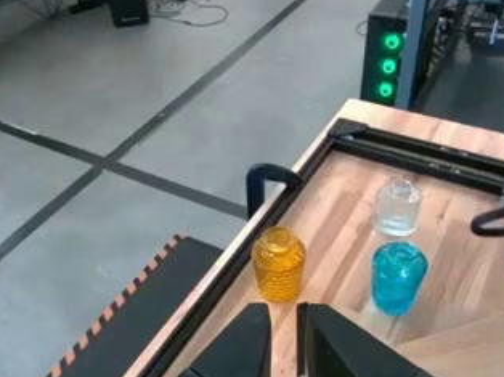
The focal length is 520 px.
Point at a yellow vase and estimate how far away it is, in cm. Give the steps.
Pixel: (280, 251)
Opposite edges: (254, 263), (304, 263)
Size in pixels = 304 - 254 = 50 px
True size ≈ 6.6 cm
Depth = focal length · true size / size in pixels = 520 · 6.6 / 50 = 68.6 cm
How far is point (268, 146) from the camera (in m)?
2.48
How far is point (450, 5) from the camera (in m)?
2.55
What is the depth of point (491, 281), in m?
0.74
